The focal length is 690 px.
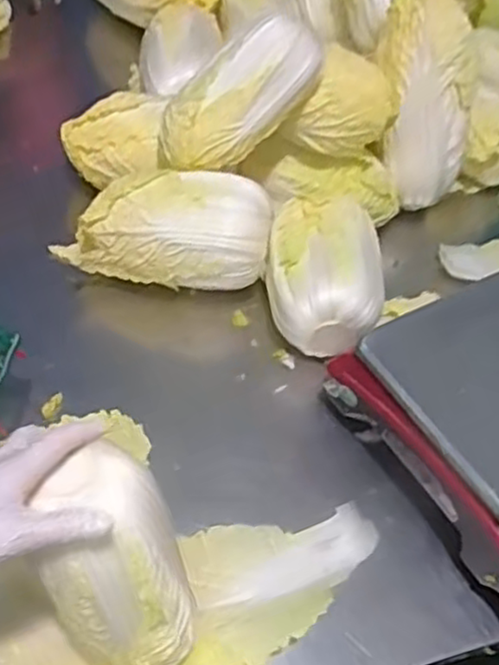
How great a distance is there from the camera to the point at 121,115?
83.3cm

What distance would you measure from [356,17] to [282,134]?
195 millimetres

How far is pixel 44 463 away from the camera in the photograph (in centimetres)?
41.2

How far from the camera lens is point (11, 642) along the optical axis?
0.506 metres

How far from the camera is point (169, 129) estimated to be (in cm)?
77.6

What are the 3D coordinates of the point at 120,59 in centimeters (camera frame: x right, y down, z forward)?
(-19.5, -36.1, 109.4)

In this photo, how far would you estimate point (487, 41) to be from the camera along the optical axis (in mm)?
1006

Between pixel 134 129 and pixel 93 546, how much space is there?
54.6 cm

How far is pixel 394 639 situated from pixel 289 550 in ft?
0.381

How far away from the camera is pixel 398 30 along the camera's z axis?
2.792ft

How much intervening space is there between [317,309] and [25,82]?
2.168 feet

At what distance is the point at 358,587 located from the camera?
60.9 centimetres

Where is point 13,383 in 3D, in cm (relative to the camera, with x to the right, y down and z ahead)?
(-24.1, 5.1, 68.6)

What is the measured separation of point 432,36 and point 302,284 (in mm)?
286

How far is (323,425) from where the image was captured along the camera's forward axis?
71.4cm

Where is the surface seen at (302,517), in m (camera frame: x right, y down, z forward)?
(0.047, 0.171, 0.629)

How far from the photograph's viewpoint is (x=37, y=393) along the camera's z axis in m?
0.687

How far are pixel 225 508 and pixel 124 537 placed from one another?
21.9 cm
